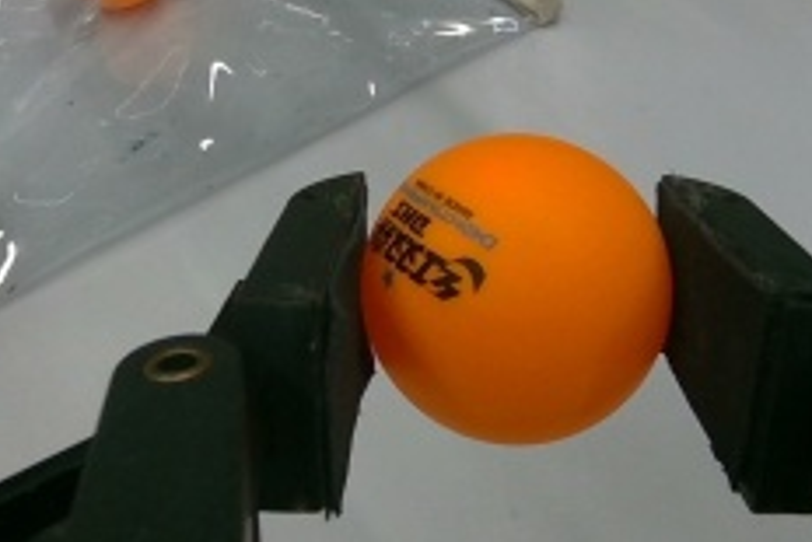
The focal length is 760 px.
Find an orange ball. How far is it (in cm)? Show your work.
Location: (516, 288)
Edge pixels: (516, 134), (516, 442)
Size in the image = 442 − 134 = 308 px
Real size ≈ 3.6 cm
Depth = focal length × real size / size in the image = 760 × 3.6 / 308 = 8.9 cm
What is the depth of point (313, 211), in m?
0.095
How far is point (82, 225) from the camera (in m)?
0.239
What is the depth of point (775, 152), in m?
0.257
